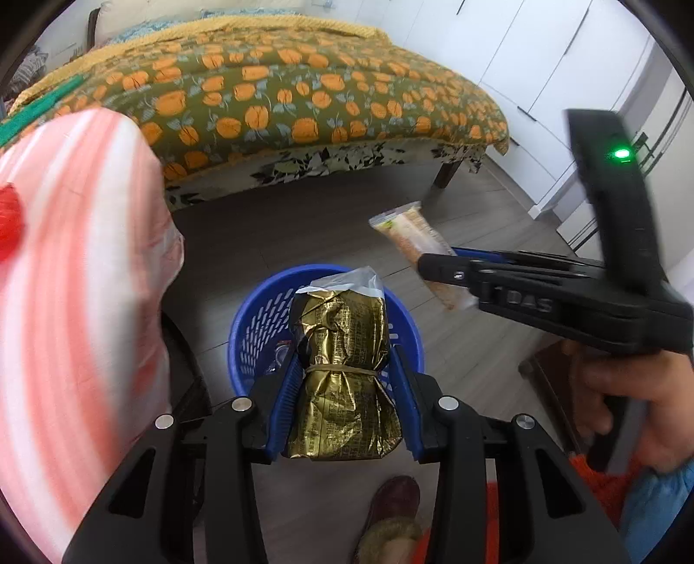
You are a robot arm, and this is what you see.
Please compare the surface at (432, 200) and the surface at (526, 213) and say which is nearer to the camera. The surface at (432, 200)
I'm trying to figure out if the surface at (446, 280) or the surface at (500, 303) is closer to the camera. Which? The surface at (500, 303)
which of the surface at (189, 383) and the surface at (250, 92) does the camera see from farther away The surface at (189, 383)
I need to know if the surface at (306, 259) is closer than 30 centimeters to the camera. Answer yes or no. No
